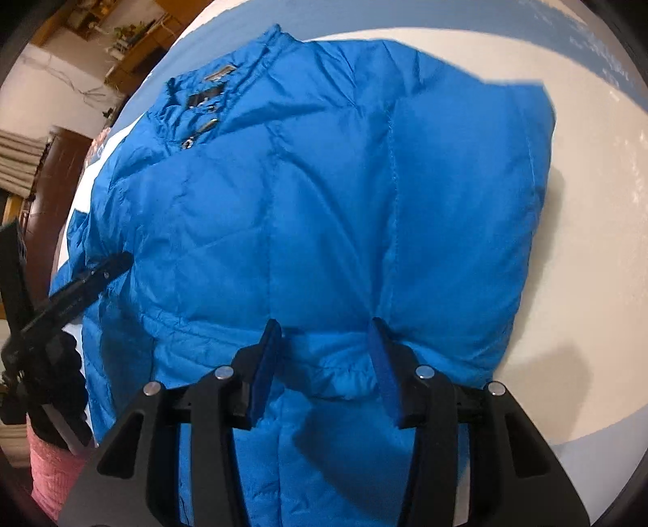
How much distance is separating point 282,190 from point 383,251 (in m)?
0.063

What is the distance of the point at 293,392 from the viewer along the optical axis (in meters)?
0.116

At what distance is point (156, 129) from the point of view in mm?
195

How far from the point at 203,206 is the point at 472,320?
6.23 inches

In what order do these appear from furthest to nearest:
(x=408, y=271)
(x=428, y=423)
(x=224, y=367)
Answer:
(x=408, y=271), (x=224, y=367), (x=428, y=423)

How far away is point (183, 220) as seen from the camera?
0.144 m

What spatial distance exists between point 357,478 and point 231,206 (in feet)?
0.546

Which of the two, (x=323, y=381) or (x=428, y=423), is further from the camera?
(x=323, y=381)

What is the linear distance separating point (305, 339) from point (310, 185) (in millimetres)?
77

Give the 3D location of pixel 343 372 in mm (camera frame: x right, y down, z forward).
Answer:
(8, 48, 110)

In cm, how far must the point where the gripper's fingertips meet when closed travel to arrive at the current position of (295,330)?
1.9

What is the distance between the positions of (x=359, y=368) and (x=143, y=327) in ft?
0.526

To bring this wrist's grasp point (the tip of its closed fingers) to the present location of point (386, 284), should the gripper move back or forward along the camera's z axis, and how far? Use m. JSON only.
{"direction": "back", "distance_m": 0.021}

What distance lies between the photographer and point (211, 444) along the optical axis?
4.6 cm

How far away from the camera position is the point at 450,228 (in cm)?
9.2

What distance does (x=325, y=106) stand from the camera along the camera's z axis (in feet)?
0.446

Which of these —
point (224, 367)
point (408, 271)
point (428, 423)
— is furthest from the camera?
point (408, 271)

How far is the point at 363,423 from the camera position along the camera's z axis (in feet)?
0.343

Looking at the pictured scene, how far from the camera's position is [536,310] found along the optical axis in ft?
0.311

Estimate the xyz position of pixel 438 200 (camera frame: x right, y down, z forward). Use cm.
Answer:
(4.7, -2.9, 9.5)

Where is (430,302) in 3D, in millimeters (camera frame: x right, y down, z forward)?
(43, 14, 97)

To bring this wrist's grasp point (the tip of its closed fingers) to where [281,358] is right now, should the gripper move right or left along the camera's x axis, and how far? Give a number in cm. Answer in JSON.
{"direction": "left", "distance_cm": 2.3}

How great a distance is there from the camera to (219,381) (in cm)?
6.9

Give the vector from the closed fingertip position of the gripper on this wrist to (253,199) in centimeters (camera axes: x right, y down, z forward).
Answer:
(-4.1, -7.5, 0.3)

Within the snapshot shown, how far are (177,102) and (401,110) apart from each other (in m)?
0.246

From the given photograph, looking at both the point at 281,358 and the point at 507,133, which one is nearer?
the point at 507,133

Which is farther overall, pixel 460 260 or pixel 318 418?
pixel 318 418
